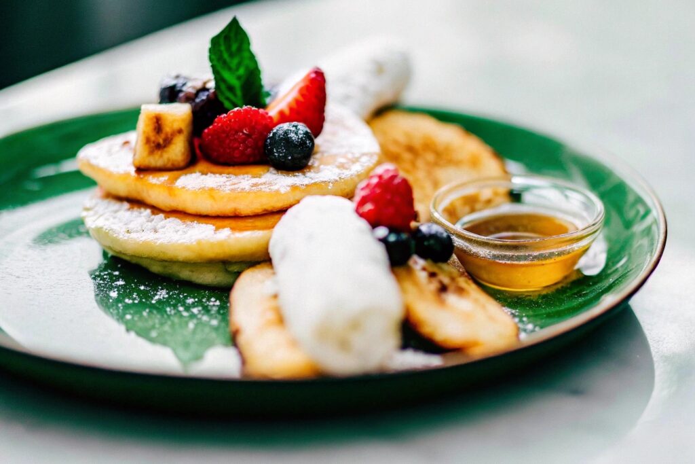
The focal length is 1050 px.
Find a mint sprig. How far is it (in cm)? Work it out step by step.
Pixel: (235, 68)
Edges: (225, 26), (244, 104)
Apparent size = sqrt((244 - 225)**2 + (104 - 26)**2) = 80 px
Physical size ~ 2.6 cm
Depth = focal length * physical size / apparent size = 1050 * 2.6 / 80 = 34.1 cm
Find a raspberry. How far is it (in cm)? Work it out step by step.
Pixel: (237, 136)
Edges: (203, 153), (271, 119)
Apparent size = sqrt((271 - 203)**2 + (153 - 119)**2) = 76 px
Physical size ~ 2.4 cm
Depth = focal length * physical size / apparent size = 1050 * 2.4 / 76 = 33.2 cm
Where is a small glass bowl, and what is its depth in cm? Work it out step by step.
Pixel: (522, 252)
Edges: (433, 220), (597, 234)
Apparent size = sqrt((597 - 433)**2 + (234 - 220)**2) = 165 px
Physical size ~ 5.2 cm
Depth = focal length * physical size / apparent size = 1050 * 5.2 / 165 = 33.1 cm
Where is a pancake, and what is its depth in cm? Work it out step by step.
Pixel: (237, 181)
Edges: (85, 174), (375, 164)
Apparent size = sqrt((375 - 85)**2 + (174 - 164)**2) = 290 px
Physical size ~ 9.2 cm
Depth = focal length * physical size / apparent size = 1050 * 9.2 / 290 = 33.3 cm
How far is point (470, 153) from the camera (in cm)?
40.6
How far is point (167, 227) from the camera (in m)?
0.327
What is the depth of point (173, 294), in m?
0.321
